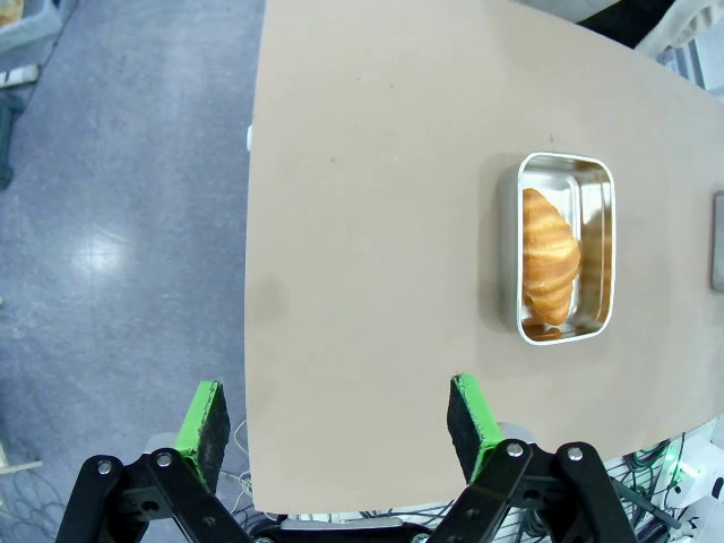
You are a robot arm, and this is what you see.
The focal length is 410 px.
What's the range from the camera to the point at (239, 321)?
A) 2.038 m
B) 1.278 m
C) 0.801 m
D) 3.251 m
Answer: B) 1.278 m
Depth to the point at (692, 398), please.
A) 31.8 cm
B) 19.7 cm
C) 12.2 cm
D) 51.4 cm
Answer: D) 51.4 cm
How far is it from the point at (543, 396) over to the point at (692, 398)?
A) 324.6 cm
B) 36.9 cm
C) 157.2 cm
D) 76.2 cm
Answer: B) 36.9 cm
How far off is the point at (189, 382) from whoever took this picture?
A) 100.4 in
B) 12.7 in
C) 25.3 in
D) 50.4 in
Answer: D) 50.4 in
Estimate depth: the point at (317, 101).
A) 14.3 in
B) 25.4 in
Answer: A) 14.3 in
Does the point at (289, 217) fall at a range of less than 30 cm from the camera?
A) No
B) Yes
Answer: A) No
